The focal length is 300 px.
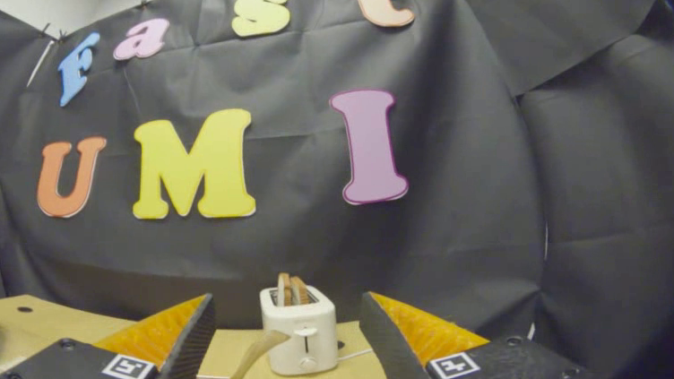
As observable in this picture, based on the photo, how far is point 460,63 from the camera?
0.741 m

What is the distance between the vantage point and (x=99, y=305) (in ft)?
1.948

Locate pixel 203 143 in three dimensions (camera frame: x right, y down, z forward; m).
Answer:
(-0.347, -0.141, 0.714)

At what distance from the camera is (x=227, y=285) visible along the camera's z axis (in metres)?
0.643

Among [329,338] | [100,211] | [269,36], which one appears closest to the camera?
[329,338]

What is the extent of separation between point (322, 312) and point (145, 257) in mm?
513

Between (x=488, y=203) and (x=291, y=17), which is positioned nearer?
(x=488, y=203)

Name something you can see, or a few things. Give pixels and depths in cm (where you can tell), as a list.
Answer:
- white toaster [298, 330]: 41.7 cm
- wooden spoon [242, 365]

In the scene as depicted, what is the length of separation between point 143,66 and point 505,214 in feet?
4.054

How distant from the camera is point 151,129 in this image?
72.4 centimetres

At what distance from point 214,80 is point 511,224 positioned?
0.952 metres

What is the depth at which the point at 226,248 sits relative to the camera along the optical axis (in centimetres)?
66.0

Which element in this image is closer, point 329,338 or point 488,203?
point 329,338

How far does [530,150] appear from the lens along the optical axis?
27.28 inches

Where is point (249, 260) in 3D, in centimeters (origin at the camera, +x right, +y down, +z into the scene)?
(-20.2, 19.1, 65.8)

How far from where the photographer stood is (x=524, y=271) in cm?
65.9

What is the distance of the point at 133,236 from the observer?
0.649m

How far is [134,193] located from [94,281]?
1.127 ft
